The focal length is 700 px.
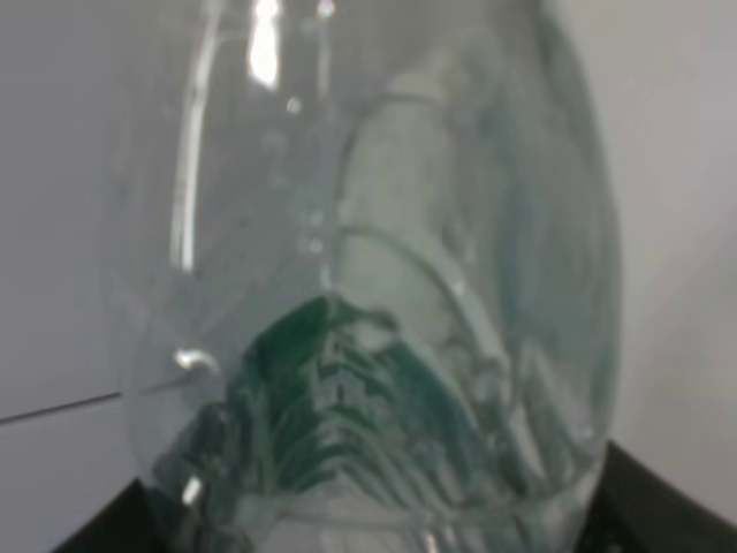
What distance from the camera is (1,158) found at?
0.245 metres
